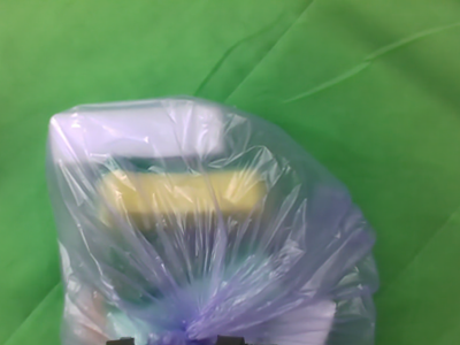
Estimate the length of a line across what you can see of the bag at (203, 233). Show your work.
Actual span: about 17.3 cm
Edge pixels: (57, 221), (372, 247)
Span in pixels = sqrt((372 - 57)^2 + (247 - 221)^2) = 316 px
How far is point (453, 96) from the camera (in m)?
0.38
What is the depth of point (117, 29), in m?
0.37
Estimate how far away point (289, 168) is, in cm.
24.2
